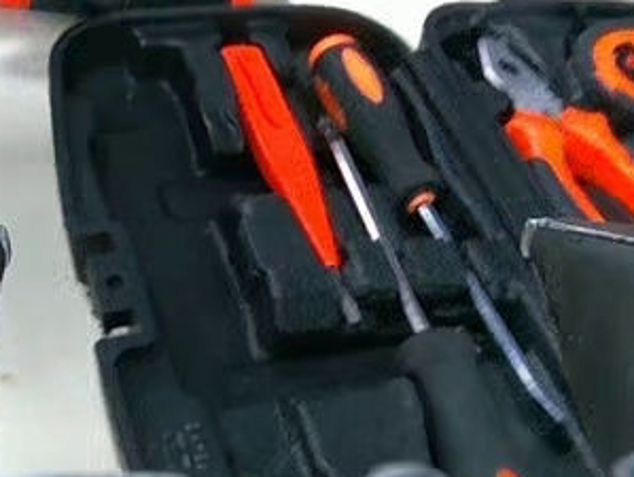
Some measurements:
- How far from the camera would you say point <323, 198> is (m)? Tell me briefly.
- Roughly 0.270 m from the viewpoint.
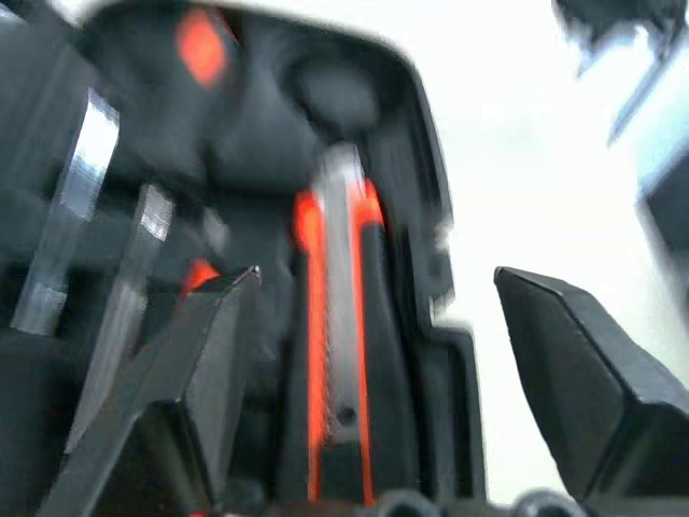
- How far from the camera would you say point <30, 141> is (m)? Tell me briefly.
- Roughly 0.135 m from the viewpoint.
